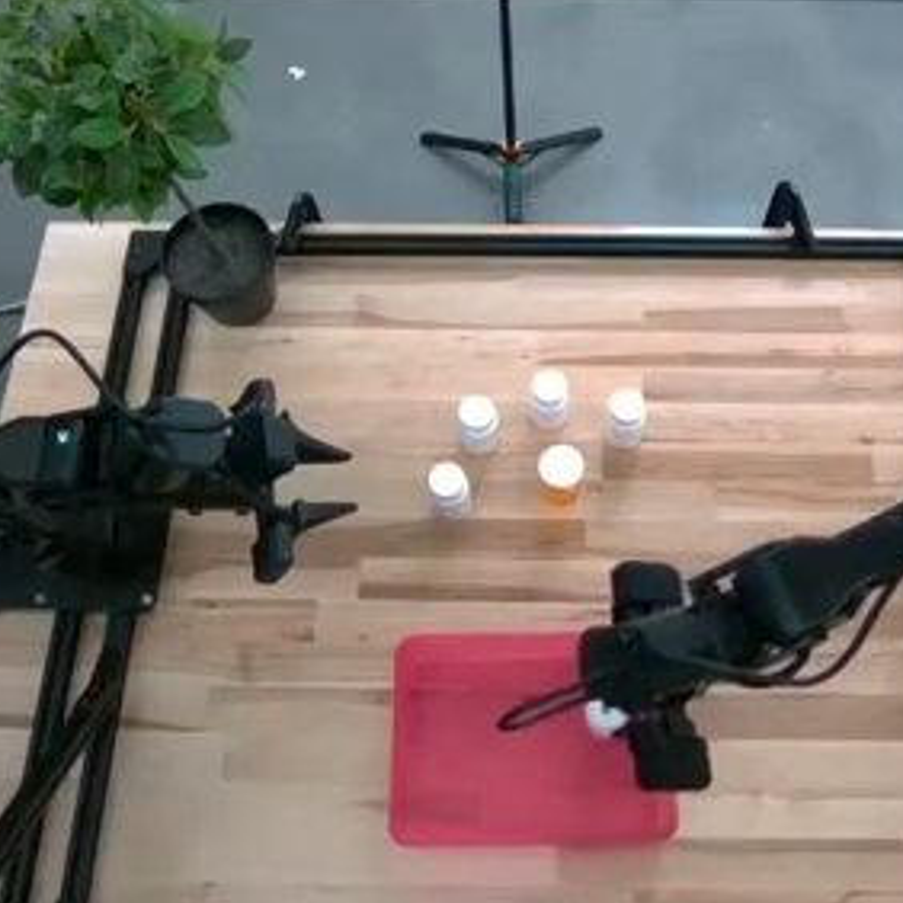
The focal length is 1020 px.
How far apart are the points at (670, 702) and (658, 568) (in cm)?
11.3
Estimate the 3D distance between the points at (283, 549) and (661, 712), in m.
0.339
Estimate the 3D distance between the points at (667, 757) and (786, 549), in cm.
20.6
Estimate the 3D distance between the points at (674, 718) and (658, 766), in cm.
4.5
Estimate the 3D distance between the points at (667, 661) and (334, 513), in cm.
36.3
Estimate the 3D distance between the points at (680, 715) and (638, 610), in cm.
9.1
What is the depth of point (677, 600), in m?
0.863
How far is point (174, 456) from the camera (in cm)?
77.1
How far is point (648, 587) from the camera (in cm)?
85.6
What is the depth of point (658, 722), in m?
0.819
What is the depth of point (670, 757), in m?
0.786
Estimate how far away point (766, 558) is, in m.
0.698
